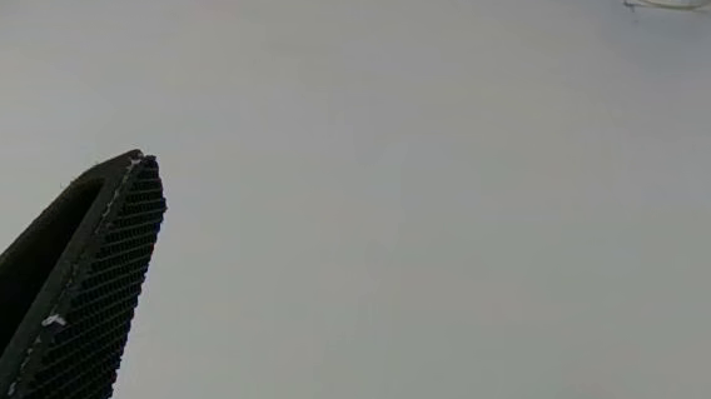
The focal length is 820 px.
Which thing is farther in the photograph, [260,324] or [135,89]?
[135,89]

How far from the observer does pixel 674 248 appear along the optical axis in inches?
12.61

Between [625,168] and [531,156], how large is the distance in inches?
1.69

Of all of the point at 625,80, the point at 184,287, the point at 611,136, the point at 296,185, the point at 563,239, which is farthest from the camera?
the point at 625,80

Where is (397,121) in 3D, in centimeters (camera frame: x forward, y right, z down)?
(38.7, 2.1, -3.7)

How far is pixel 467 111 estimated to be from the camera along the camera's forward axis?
0.395 m

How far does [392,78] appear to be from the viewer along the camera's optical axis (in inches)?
16.47

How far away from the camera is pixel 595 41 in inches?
17.89

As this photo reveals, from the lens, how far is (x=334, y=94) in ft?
1.325

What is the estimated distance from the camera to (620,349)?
0.913 ft

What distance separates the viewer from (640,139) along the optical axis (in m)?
0.381

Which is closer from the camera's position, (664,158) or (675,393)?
(675,393)

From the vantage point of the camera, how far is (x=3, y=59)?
0.422m

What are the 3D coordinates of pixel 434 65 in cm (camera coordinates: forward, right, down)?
(42.9, 4.3, -7.0)

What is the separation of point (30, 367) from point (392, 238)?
238 mm

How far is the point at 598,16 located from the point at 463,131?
15.8 centimetres

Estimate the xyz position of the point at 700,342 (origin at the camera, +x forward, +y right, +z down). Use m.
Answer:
(0.282, 0.123, 0.051)

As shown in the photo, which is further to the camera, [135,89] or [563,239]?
[135,89]

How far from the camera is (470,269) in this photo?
1.014ft

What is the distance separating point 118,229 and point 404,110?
289mm

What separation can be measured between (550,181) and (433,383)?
0.412 ft

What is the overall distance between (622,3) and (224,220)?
0.305 m

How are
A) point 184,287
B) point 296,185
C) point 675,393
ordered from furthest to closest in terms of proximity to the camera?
point 296,185 > point 184,287 > point 675,393
